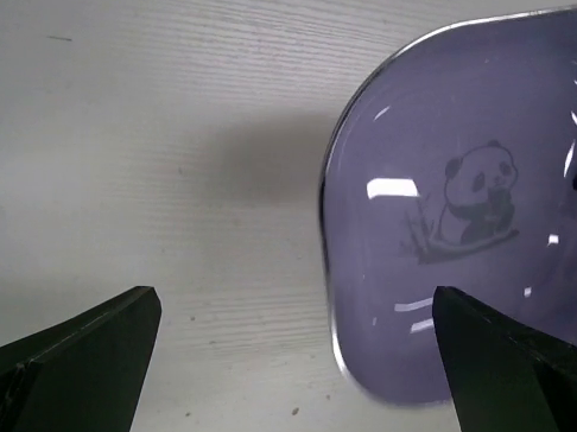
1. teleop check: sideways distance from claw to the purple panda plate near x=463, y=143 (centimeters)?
Right: 6.5 cm.
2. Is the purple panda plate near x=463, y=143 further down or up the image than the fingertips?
Up.
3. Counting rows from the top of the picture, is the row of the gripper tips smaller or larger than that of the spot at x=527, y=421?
Smaller.
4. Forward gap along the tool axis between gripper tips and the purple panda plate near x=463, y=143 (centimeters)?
6.3 cm.
